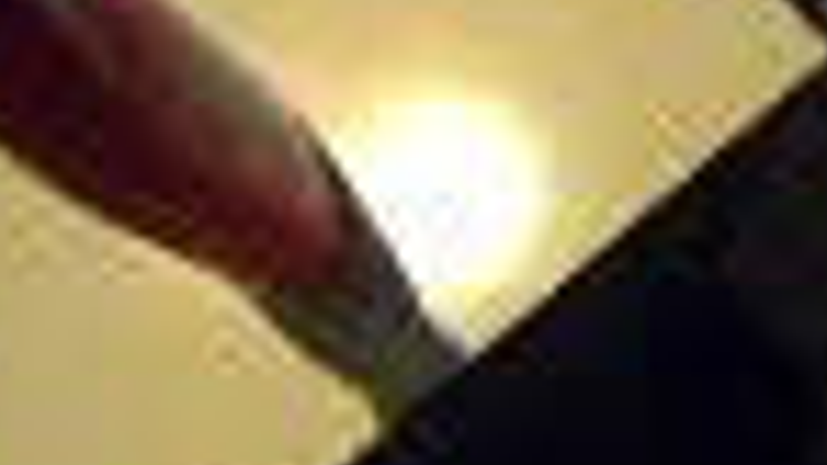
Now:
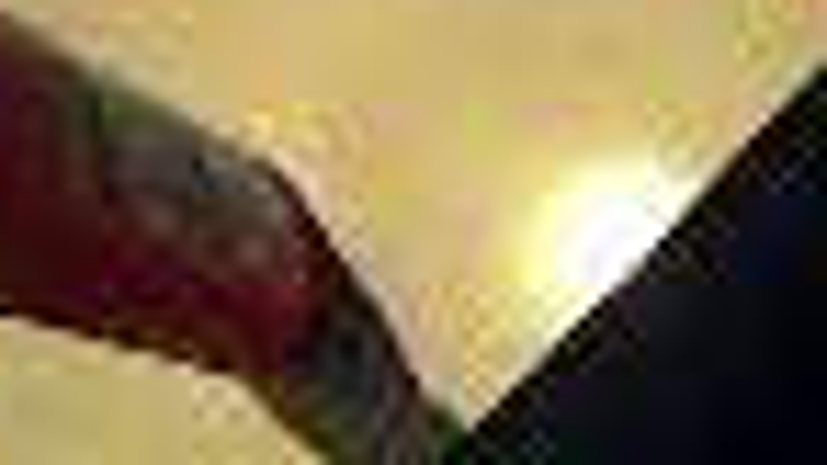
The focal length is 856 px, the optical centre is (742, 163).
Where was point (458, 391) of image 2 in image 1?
[464, 325]
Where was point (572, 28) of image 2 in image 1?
[572, 24]
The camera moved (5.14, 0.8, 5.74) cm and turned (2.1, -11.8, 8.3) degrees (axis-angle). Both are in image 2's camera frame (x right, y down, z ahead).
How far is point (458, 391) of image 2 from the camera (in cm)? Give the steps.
In image 1: (464, 325)
Lens distortion: too large to triangulate
Estimated depth ≈ 23.7 cm
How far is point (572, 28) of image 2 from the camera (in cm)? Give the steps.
In image 1: (572, 24)
Lens distortion: small
Corrected for the turn = (572, 24) rotated by (-2.1, 11.8, -8.3) degrees = (735, 71)
Disparity in x = 735 - 572 = 163 px
Pixels from centre = 735 - 742 = -7 px
Depth = (focal length · move right - pixels from centre · move ahead) / disparity = (856 · 5.14 - (-7) · 5.74) / 163 = (4399.84 - (-40.18)) / 163 = 4440.02 / 163 = 27.2 cm
